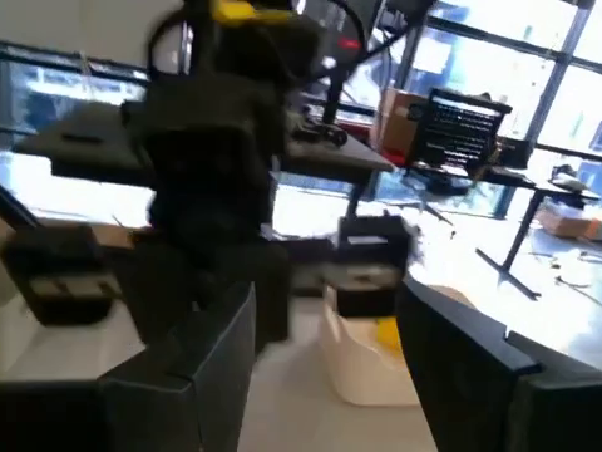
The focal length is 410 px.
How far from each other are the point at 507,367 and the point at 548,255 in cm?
428.5

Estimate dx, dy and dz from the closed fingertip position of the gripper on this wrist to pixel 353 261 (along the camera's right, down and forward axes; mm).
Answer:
(15, -2, 76)

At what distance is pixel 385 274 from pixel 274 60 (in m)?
0.120

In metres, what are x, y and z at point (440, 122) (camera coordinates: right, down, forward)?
(0.747, -0.554, 2.190)

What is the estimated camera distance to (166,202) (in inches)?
7.41

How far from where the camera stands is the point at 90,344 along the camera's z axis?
1.397 feet

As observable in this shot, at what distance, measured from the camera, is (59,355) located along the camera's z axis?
15.84 inches

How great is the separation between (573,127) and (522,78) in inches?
34.94

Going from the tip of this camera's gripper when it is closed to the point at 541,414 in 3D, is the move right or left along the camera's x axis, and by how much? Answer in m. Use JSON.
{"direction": "right", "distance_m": 0.024}

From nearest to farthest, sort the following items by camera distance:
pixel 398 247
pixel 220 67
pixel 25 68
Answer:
1. pixel 398 247
2. pixel 220 67
3. pixel 25 68

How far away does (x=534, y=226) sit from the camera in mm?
4411

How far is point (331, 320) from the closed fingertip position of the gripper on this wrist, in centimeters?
36.9

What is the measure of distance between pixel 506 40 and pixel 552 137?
117.7cm

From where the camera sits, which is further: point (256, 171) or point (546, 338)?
point (546, 338)

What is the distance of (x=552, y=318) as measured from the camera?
8.676 ft

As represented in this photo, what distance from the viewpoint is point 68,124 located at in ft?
3.135

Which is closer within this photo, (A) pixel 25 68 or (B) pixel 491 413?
(B) pixel 491 413

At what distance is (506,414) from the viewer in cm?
6.3

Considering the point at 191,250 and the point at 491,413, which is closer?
the point at 491,413

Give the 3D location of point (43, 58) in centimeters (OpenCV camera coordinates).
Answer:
(-177.7, -115.3, 275.4)

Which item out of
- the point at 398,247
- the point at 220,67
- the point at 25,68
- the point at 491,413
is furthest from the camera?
the point at 25,68

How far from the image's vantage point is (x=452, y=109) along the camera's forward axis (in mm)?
2167

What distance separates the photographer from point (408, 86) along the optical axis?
366.2 centimetres

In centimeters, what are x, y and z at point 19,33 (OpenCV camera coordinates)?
(-177.9, -121.5, 251.9)

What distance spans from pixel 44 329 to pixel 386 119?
2123mm

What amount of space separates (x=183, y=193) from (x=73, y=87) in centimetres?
325.9

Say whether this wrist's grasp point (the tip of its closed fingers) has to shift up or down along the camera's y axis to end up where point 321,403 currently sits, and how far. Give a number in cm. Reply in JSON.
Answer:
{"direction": "down", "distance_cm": 16.5}
